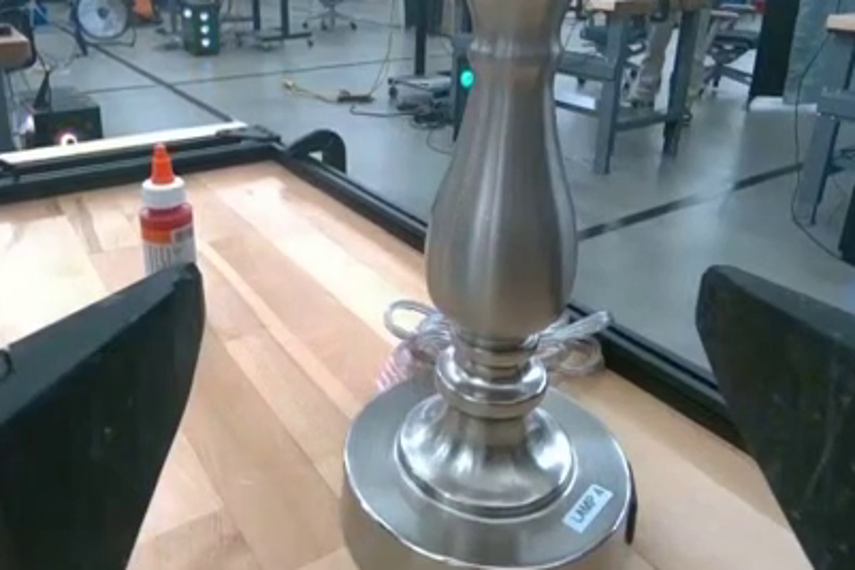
Prompt: Determine how far the end effector tips are from the red bottle.
Response: Close to 15 inches.

